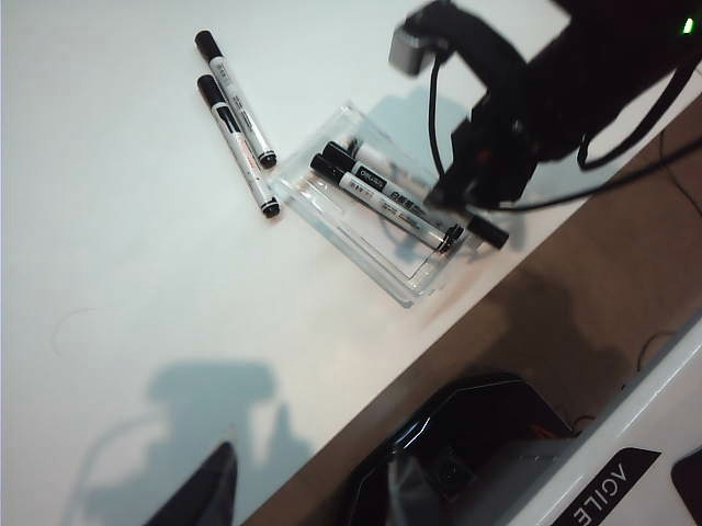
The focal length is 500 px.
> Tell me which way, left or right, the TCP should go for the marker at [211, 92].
Left.
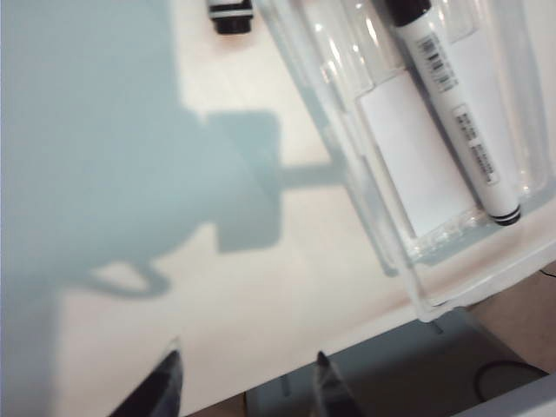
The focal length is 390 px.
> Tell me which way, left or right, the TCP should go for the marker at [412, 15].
Right.
